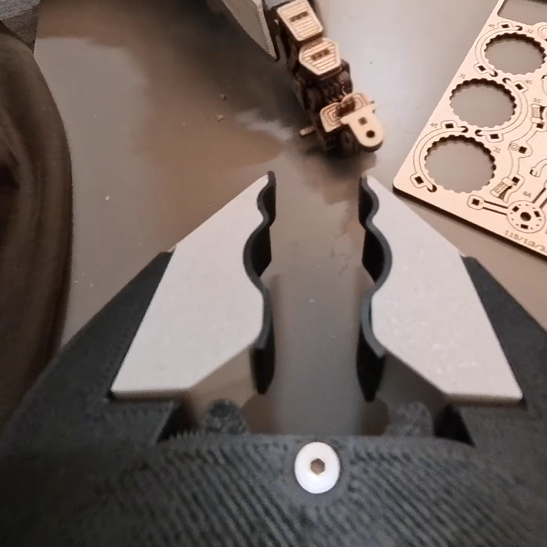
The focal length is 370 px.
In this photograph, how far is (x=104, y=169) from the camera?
0.21 meters

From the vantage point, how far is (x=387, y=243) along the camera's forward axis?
9.4 centimetres

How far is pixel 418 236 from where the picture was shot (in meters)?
0.10

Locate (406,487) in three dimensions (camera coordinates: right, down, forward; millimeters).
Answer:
(18, 27, 52)

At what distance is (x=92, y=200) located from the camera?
210 millimetres

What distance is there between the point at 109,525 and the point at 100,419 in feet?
0.06

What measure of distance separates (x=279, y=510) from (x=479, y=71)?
22.0 centimetres

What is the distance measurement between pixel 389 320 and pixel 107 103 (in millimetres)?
232

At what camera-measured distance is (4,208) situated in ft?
0.66

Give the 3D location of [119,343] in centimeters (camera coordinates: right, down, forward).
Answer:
(-2.8, 1.2, 7.8)

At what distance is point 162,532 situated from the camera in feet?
0.17

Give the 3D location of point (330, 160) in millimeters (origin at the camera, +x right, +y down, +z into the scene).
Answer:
(31, -61, 185)

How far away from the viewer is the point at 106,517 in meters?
0.05

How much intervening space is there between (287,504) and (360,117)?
0.472 feet

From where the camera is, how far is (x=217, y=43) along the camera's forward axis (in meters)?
0.23

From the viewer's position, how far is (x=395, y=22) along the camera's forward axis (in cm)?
20.2
